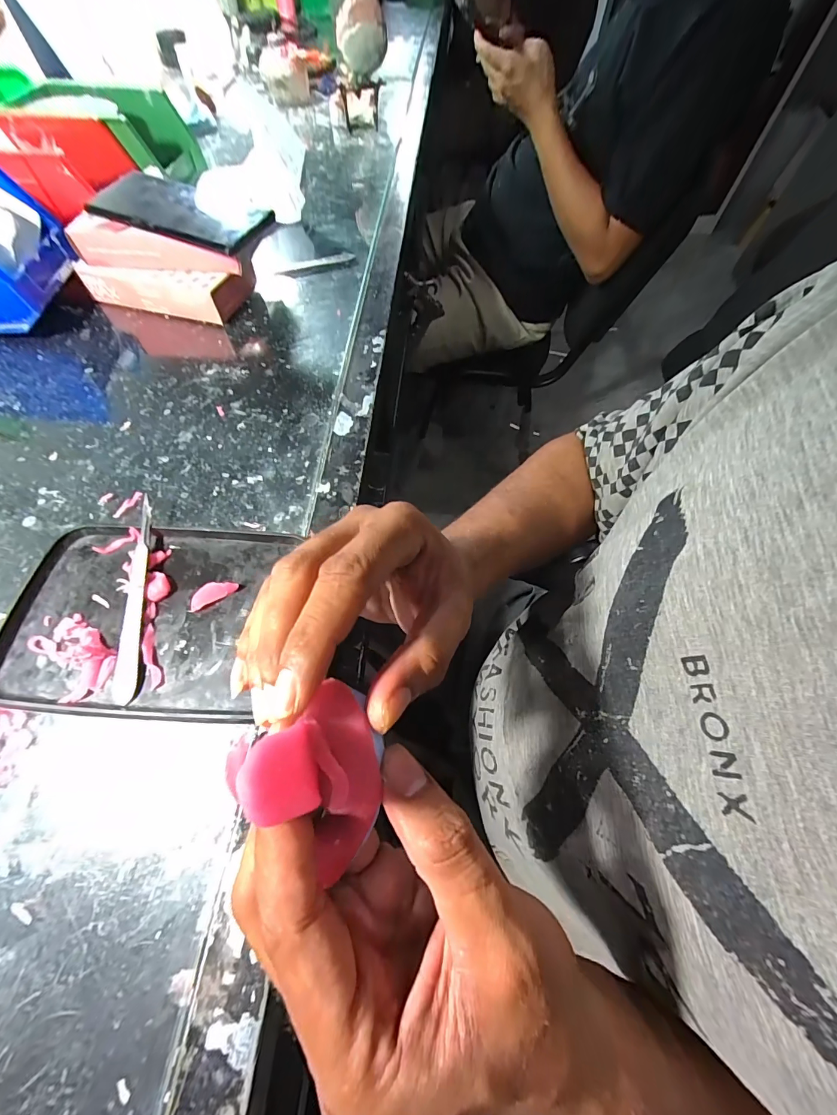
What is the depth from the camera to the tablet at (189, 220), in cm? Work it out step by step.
Edges: (103, 189), (260, 234)
Real size across the line of sight ≈ 15.2 cm
Size in pixels = √((260 - 103)² + (234 - 189)²) = 163 px
Focal length ≈ 390 px
Depth = focal length · real size / size in pixels = 390 · 15.2 / 163 = 36.4 cm
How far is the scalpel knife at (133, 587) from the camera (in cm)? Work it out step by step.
Edges: (148, 498), (119, 706)
Real size across the line of sight ≈ 13.5 cm
Size in pixels = √((148 - 119)² + (706 - 498)²) = 210 px
Depth = focal length · real size / size in pixels = 390 · 13.5 / 210 = 25.1 cm
